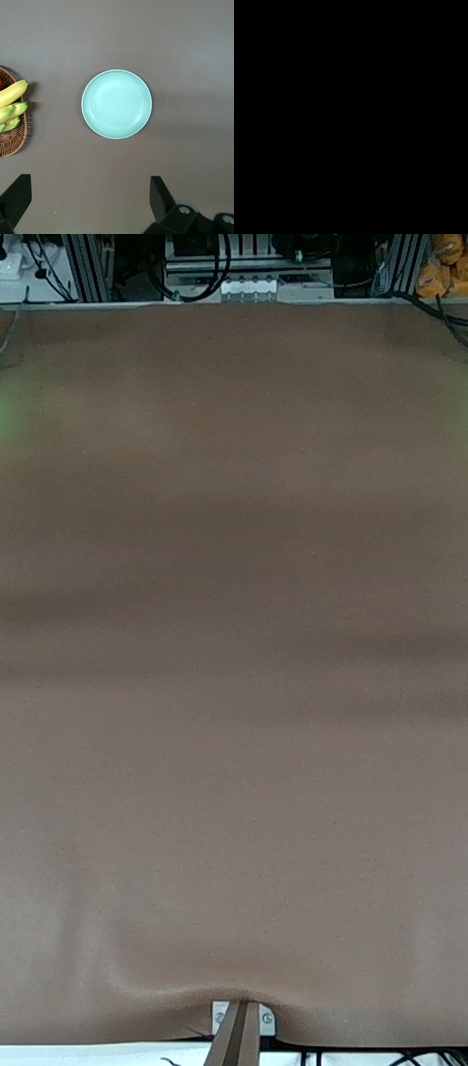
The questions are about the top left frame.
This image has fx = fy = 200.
Relative to the hand, does the plate @ 115,104 fall on the left or right? -> Right.
how much further does the gripper need to advance to be level with the plate @ 115,104
In centimeters, please. Say it as you would aloud. -> Forty-three centimetres.
